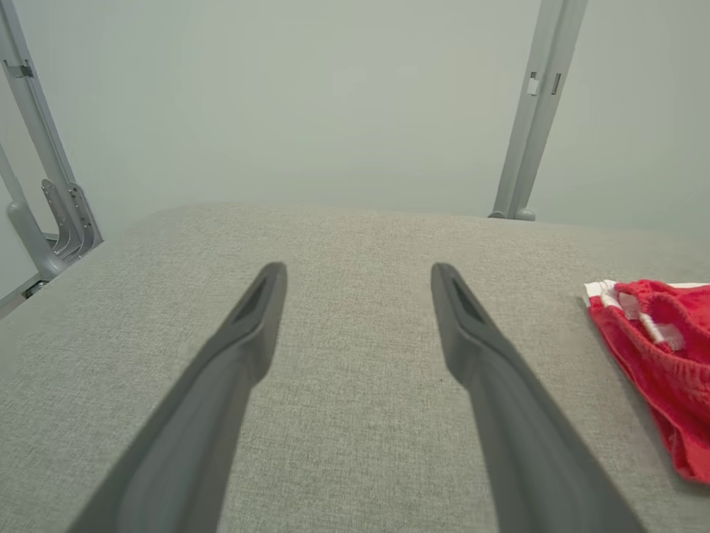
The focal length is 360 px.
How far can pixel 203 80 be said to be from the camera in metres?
0.67

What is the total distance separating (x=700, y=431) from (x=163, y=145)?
2.939ft

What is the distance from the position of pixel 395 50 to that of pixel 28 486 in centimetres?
69.2

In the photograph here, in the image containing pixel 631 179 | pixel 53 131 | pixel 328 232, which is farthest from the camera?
pixel 53 131

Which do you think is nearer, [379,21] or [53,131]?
[379,21]

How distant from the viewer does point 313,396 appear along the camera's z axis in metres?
0.23

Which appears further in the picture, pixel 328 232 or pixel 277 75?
pixel 277 75

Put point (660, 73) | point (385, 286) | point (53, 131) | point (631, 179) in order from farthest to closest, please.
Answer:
point (53, 131)
point (631, 179)
point (660, 73)
point (385, 286)

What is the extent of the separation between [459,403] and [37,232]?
948 mm

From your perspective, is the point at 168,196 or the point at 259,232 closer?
the point at 259,232

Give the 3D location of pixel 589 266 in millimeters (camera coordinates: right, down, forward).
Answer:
(227, -1, 350)

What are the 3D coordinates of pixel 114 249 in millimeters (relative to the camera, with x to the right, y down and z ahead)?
(-265, -19, 392)

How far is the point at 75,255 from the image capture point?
2.959 ft

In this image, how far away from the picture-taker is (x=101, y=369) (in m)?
0.25

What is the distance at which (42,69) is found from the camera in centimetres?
69.6

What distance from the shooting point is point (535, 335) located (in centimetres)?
27.1

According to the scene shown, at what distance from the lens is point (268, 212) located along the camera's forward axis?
0.45 meters

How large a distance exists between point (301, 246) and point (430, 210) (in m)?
0.46

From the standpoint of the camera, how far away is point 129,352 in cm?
26.0

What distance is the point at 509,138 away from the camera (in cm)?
66.4

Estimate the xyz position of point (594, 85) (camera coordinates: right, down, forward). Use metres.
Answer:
(0.412, -0.311, 0.604)

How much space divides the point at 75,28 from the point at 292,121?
452 mm

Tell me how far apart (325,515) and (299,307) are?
148mm
